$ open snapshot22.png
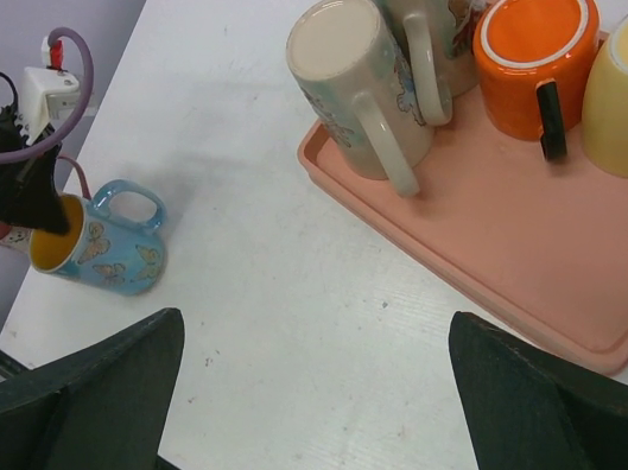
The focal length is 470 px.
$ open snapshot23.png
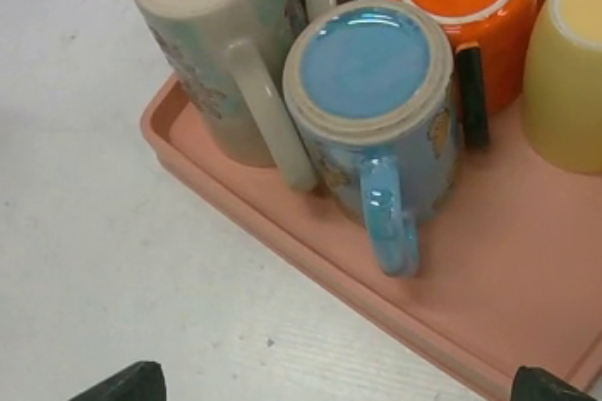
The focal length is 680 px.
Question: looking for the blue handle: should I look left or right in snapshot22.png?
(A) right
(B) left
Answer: B

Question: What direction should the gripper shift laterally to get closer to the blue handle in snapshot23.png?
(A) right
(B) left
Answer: A

